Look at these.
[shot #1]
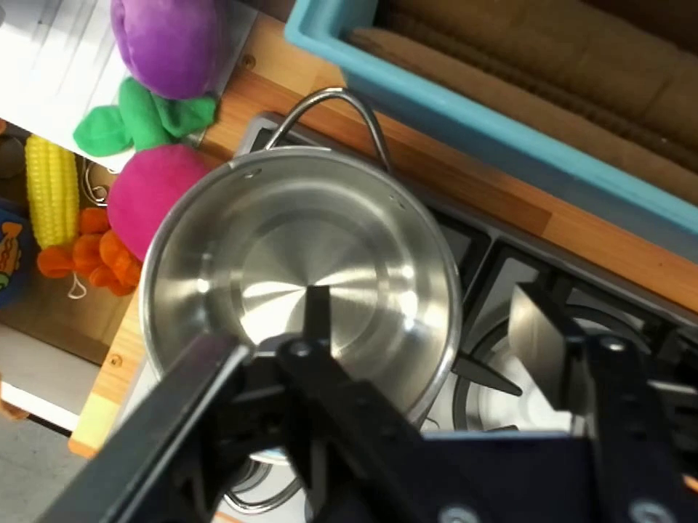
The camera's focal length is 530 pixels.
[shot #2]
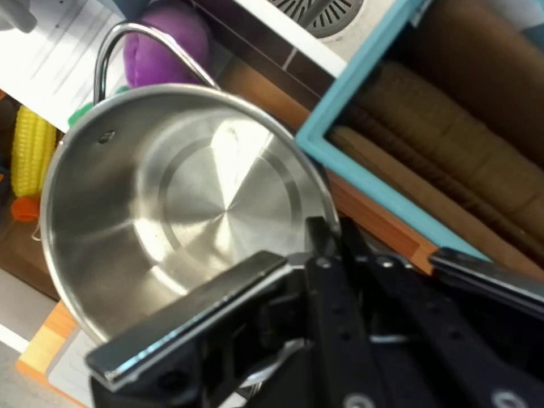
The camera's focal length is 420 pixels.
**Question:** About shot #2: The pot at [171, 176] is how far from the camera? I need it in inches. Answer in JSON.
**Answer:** {"answer_in": 7.9}

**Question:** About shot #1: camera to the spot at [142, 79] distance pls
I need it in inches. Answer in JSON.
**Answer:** {"answer_in": 10.0}

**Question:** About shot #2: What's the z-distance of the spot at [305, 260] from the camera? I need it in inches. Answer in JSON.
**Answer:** {"answer_in": 5.0}

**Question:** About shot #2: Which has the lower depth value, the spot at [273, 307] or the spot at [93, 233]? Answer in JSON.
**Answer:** {"answer": "spot at [273, 307]"}

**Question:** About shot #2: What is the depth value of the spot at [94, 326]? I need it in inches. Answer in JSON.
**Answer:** {"answer_in": 7.0}

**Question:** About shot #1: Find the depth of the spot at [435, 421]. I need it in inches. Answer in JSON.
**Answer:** {"answer_in": 12.2}

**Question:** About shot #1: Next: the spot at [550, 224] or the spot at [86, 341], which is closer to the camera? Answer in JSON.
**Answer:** {"answer": "spot at [550, 224]"}

